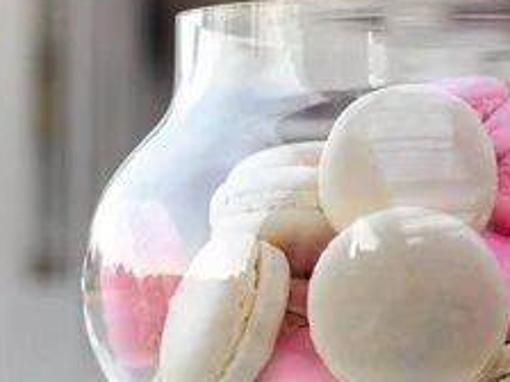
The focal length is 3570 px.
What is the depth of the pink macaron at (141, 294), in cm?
78.8
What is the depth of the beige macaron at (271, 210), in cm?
76.1
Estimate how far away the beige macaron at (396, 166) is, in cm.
74.6
